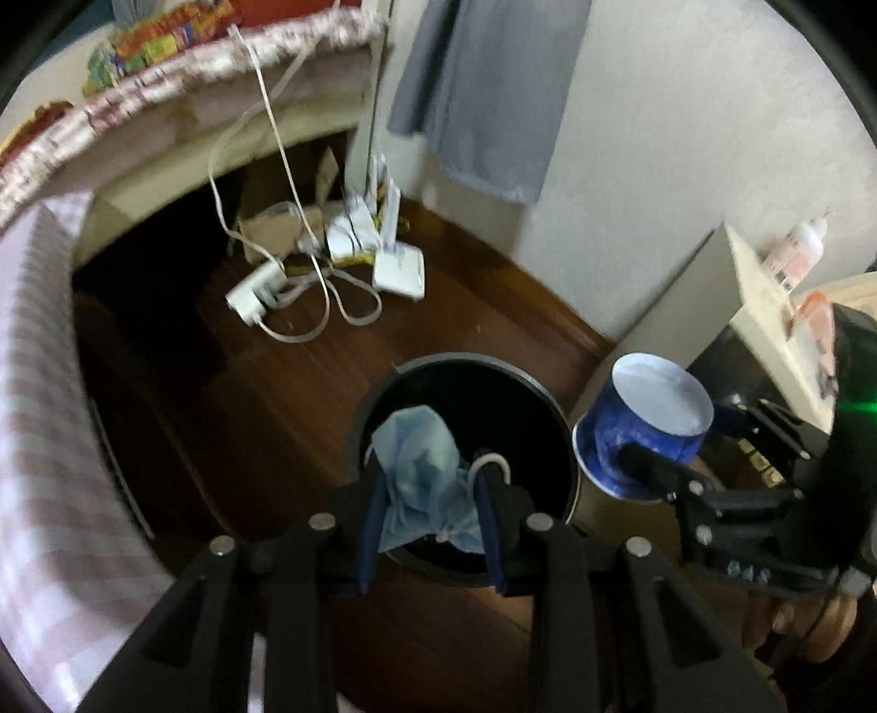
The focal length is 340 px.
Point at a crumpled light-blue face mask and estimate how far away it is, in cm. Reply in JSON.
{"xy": [420, 461], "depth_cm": 10.7}
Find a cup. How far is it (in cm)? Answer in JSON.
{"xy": [647, 434], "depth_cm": 13.5}
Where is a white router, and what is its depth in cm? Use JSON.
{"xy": [400, 269], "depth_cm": 70.5}
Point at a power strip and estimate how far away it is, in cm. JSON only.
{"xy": [255, 296], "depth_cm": 59.7}
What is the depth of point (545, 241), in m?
0.636
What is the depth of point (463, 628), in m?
0.422
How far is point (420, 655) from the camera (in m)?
0.388
